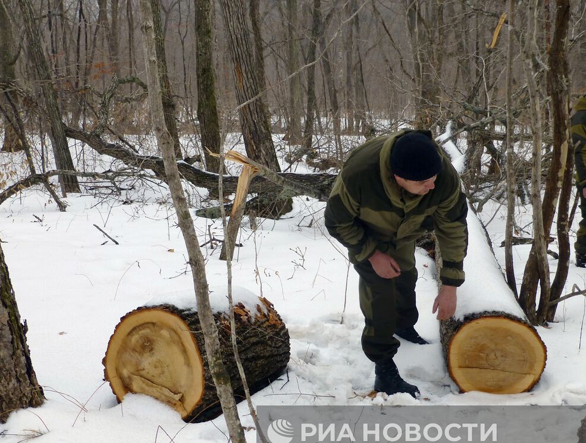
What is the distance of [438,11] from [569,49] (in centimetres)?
678

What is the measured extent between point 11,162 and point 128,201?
2902 mm

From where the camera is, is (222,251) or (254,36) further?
(254,36)

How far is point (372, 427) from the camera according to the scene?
7.61 ft

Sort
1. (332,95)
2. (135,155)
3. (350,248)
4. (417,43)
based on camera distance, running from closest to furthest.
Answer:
(350,248)
(135,155)
(417,43)
(332,95)

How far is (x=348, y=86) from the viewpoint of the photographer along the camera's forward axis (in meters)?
17.3

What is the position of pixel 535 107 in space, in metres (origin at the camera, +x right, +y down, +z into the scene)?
(1.33, -0.62, 2.72)

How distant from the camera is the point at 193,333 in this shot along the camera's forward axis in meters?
2.24

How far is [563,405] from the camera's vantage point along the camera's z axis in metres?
2.34

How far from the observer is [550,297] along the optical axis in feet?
10.6

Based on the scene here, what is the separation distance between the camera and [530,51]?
8.64ft

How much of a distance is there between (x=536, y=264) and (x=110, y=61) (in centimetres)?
1385

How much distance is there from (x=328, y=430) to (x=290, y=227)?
13.6ft

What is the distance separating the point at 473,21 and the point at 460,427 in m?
13.4

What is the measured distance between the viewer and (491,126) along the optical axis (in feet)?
19.9

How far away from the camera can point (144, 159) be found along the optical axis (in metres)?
5.86

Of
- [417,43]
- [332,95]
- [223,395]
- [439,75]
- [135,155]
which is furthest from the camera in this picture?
[332,95]

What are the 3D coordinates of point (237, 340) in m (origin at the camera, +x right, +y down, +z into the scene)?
(-0.28, 0.61, 2.45)

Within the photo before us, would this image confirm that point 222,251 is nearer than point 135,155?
Yes

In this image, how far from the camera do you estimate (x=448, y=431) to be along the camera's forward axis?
2.27 meters

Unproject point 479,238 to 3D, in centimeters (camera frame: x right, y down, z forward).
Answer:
(145, 14, 380)

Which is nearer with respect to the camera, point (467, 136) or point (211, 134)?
point (467, 136)

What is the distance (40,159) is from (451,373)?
32.8ft
